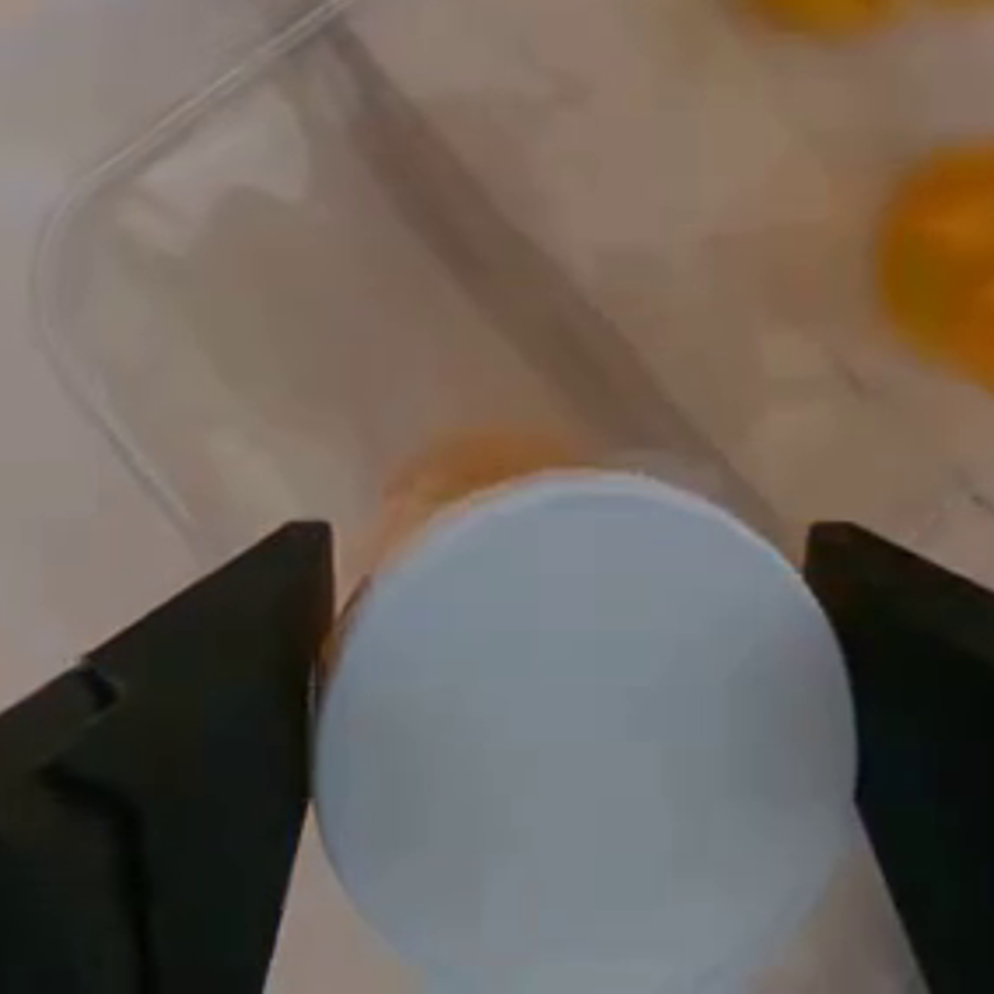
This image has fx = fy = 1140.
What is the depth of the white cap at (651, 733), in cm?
8.8
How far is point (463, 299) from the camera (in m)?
0.173
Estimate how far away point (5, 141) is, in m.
0.166
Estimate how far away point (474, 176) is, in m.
0.170
